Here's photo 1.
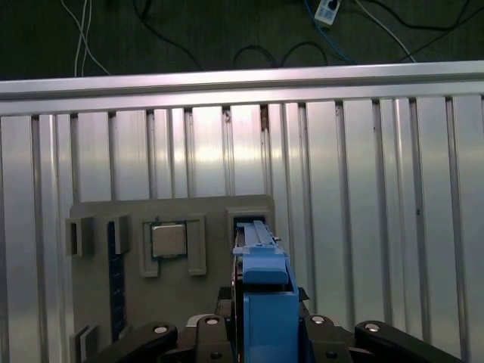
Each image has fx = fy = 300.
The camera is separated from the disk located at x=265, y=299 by 12 cm.
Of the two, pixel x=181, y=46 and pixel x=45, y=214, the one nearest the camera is pixel x=45, y=214.
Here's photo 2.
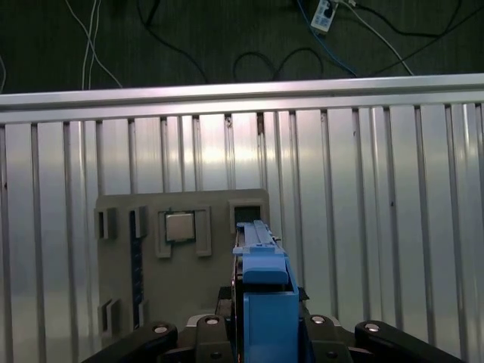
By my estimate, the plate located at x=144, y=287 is 36 cm from the camera.
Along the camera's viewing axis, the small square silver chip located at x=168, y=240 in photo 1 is 29 cm out.
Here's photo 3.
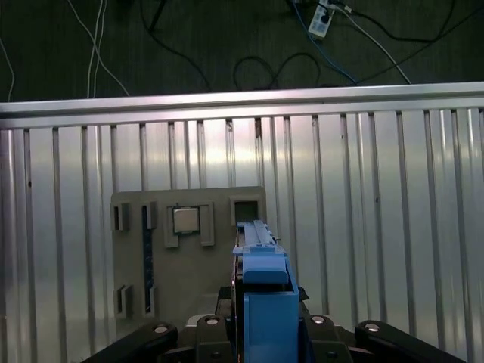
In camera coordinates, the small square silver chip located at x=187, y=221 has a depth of 39 cm.
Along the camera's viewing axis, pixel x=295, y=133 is 42 cm out.
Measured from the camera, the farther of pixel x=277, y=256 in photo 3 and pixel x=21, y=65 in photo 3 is pixel x=21, y=65 in photo 3.
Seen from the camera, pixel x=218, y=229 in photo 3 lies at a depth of 40 cm.
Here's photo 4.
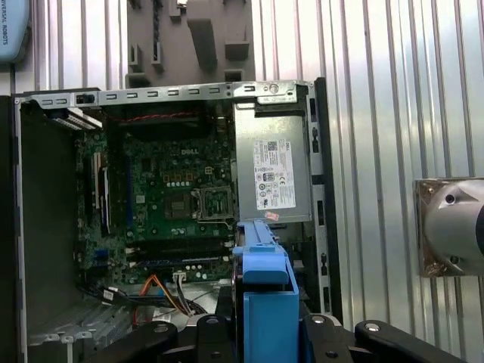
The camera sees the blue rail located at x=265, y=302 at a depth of 12 cm.
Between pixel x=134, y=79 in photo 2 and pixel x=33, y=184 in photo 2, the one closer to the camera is pixel x=33, y=184 in photo 2.
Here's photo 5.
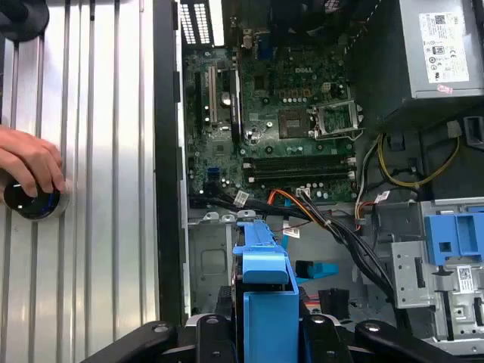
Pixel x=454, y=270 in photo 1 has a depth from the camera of 32 cm.
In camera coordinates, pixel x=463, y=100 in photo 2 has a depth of 37 cm.
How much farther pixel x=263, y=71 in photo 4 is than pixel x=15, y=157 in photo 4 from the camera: 19 cm.
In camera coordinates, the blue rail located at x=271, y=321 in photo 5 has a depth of 11 cm.
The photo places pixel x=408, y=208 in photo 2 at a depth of 37 cm.
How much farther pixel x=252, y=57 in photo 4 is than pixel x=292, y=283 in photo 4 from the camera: 38 cm.
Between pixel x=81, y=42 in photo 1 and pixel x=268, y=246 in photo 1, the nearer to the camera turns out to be pixel x=268, y=246 in photo 1.
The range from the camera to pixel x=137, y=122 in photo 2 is 37 cm.
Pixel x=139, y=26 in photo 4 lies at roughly 49 cm from the camera.
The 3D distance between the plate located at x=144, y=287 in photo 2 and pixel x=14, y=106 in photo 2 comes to 27 cm.
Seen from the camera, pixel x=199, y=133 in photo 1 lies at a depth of 31 cm.
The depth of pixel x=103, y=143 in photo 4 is 47 cm.
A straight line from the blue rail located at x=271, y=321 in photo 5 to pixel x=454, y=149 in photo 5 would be 38 cm long.
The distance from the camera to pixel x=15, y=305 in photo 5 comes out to 44 cm.
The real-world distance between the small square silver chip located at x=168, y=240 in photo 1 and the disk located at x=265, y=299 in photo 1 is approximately 19 cm.
